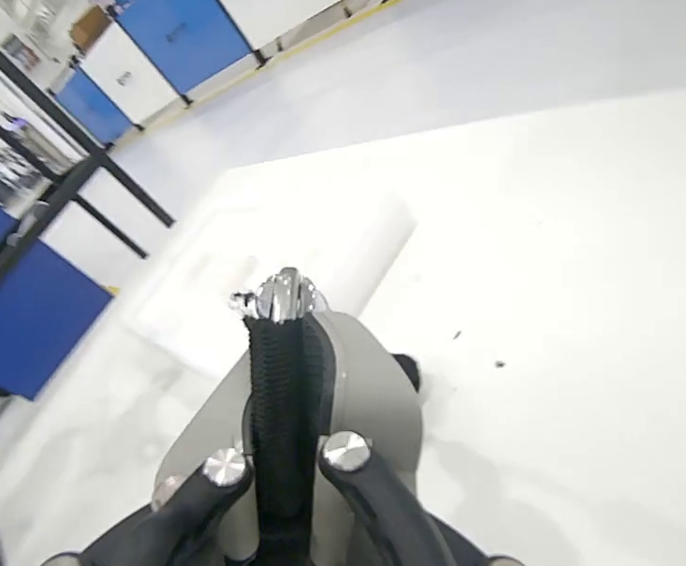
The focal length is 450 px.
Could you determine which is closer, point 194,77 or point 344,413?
point 344,413

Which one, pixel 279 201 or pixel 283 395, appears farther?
pixel 279 201

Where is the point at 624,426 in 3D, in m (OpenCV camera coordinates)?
(0.132, 0.066, 0.206)

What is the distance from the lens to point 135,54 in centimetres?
373.4

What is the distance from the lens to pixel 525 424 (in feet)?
0.762

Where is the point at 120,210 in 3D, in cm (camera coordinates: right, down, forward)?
(-153.6, -51.5, 309.0)

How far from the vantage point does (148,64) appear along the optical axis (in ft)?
12.394

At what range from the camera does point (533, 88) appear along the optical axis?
5.040 ft

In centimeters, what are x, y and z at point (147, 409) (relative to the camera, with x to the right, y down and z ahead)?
(-20.5, 13.0, 45.0)

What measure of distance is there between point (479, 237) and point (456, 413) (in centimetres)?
14.5

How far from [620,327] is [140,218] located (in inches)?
118.92

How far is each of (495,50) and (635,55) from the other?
58.0cm

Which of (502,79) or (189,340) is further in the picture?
(502,79)

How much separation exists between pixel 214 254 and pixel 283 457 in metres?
0.444

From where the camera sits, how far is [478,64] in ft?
5.998

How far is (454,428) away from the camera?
0.252 m

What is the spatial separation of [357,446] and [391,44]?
2.689 metres

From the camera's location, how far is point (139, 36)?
356.5 cm

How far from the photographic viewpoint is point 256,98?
3240 mm

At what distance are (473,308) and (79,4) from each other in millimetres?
6023

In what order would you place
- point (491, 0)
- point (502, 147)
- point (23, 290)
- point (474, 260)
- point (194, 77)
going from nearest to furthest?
point (474, 260)
point (502, 147)
point (23, 290)
point (491, 0)
point (194, 77)

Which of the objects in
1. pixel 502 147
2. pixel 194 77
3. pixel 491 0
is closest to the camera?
pixel 502 147

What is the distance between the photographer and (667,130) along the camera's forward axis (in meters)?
0.311
